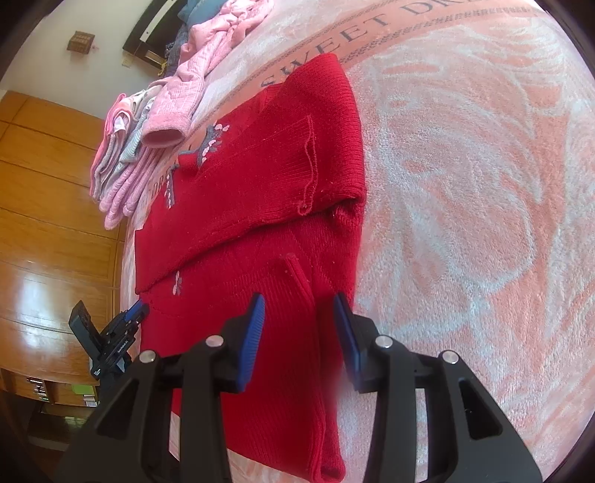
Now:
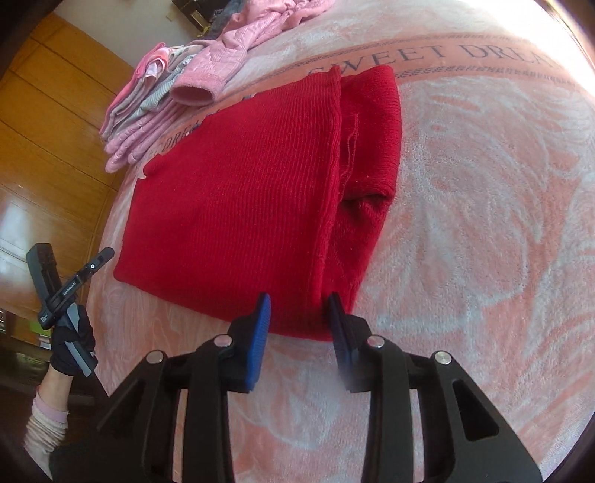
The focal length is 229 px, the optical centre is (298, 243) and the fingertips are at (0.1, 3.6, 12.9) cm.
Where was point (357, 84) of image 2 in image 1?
[303, 82]
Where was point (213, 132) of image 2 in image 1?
[190, 170]
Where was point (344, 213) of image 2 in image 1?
[319, 226]
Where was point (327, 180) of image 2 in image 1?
[294, 195]
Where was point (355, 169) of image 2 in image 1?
[320, 176]
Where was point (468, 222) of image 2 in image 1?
[452, 201]
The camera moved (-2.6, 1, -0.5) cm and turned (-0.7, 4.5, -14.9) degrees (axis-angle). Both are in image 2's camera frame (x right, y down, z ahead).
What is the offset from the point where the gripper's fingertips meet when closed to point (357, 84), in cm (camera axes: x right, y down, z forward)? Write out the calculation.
Same point in image 1: (303, 82)
Lens distortion: too large to triangulate
Depth by eye ~ 16.0 cm
Right of the camera ~ 5.1 cm
Down from the camera ~ -14.0 cm
Offset = (right, down, depth) - fingertips = (5.1, -14.0, 16.0) - (0.1, 3.6, 12.9) = (5.0, -17.6, 3.1) cm
Would closing now pinch that exact spot? no
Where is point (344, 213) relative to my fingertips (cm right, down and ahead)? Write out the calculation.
Same point in image 1: (319, 226)
Lens distortion: small
Without the rotation = (319, 226) rotated by (0.7, -4.5, 14.9) degrees = (305, 227)
Shift in x = 305 - 344 = -39 px
Pixels from centre = 305 - 298 = 7 px
Depth = (focal length * move right - pixels from centre * move ahead) / shift = (229 * (-2.6) - 7 * (-0.5)) / (-39) = (-595.4 - (-3.5)) / (-39) = -591.9 / (-39) = 15.2 cm
Right of the camera = (x - centre x) * depth / focal length = (344 - 298) * 15.2 / 229 = 3.1 cm
Down from the camera = (y - centre y) * depth / focal length = (213 - 243) * 15.2 / 229 = -2.0 cm
Offset = (right, down, depth) - fingertips = (3.1, -2.0, 15.2) - (0.1, 3.6, 12.9) = (3.0, -5.6, 2.3) cm
Would closing now pinch that exact spot? no
